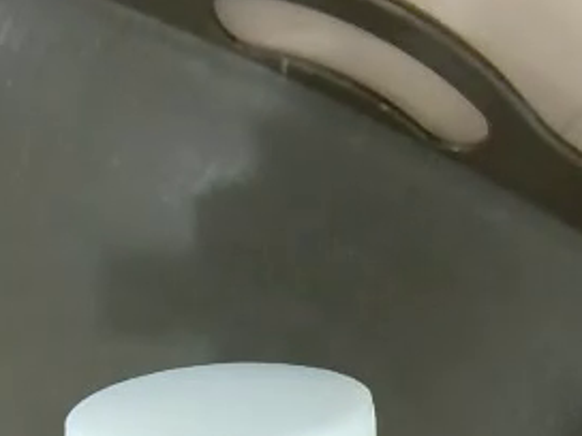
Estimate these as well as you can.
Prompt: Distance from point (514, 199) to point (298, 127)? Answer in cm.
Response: about 6.8 centimeters

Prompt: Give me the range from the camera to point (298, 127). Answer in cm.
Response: about 23.1 centimeters

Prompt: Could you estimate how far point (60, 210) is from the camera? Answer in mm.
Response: about 242 millimeters

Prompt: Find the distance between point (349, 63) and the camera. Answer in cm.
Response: about 22.4 centimeters

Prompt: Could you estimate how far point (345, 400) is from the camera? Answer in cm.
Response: about 13.4 centimeters

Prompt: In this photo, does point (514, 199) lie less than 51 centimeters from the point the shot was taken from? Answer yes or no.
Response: yes

